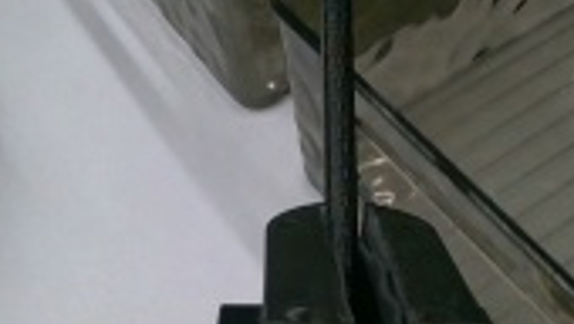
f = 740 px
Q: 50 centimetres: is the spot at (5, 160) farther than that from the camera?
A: no
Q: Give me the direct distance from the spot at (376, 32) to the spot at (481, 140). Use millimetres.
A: 54 millimetres
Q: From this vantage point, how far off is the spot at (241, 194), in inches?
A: 9.7 inches
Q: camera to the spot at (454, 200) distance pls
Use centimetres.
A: 15.4 centimetres
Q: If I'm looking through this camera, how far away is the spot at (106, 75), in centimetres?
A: 29.2 centimetres
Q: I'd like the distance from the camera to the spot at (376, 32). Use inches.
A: 9.0 inches
